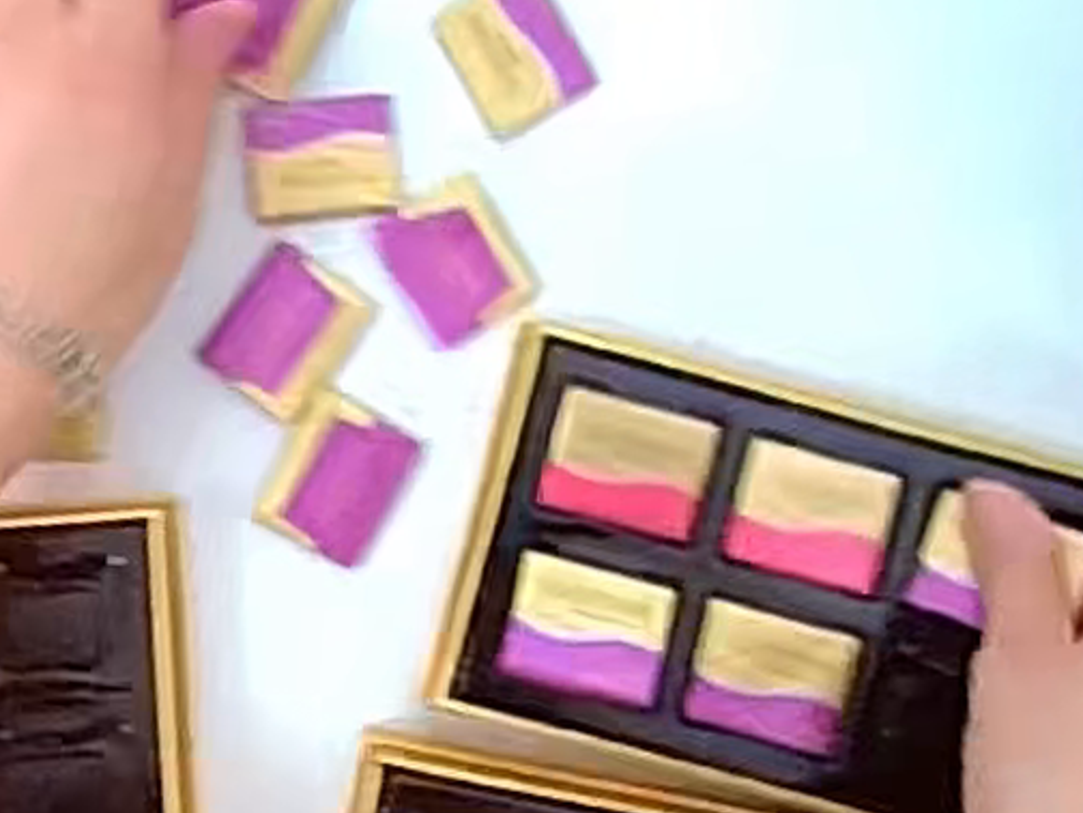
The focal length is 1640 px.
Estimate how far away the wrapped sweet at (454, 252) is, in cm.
44.5
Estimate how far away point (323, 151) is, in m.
0.45
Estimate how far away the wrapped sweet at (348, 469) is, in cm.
44.2
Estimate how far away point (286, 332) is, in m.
0.44
